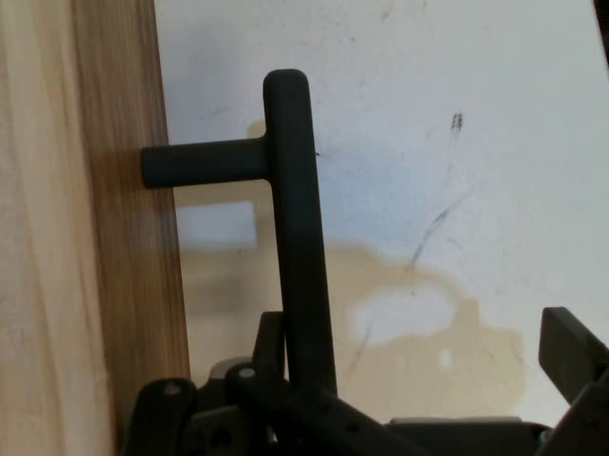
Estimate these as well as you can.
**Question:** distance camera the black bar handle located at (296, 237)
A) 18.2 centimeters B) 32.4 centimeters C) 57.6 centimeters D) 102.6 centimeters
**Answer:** A) 18.2 centimeters

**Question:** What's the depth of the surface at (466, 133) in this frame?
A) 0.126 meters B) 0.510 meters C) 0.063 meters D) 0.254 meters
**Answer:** D) 0.254 meters

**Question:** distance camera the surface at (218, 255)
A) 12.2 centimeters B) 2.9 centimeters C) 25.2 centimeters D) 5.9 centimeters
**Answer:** C) 25.2 centimeters

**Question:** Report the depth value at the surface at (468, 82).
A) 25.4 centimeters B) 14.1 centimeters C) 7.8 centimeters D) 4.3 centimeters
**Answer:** A) 25.4 centimeters

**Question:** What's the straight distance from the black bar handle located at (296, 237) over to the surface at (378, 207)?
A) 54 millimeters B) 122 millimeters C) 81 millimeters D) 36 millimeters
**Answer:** C) 81 millimeters

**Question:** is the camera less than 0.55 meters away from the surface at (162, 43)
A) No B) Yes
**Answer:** B) Yes

